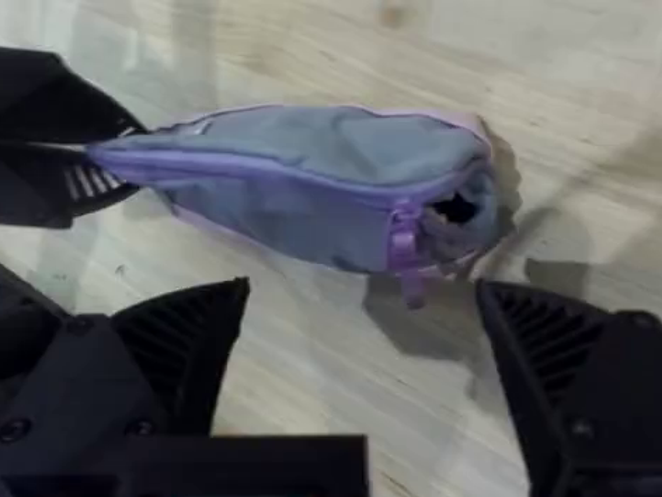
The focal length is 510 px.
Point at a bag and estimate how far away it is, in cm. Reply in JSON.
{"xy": [352, 184], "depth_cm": 20.1}
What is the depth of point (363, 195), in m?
0.202
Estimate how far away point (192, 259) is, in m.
0.367
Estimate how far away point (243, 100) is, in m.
0.328
